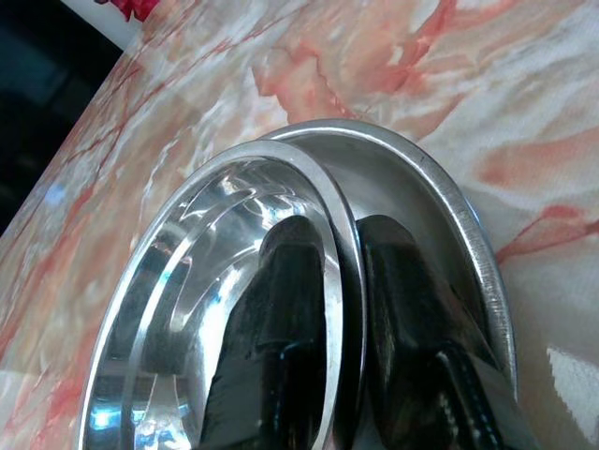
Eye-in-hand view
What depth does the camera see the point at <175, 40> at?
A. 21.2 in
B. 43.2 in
A. 21.2 in
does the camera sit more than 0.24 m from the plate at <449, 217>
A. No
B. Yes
A. No
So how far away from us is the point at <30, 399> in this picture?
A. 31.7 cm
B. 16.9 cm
A. 31.7 cm
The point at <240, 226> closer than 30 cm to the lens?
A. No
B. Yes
B. Yes
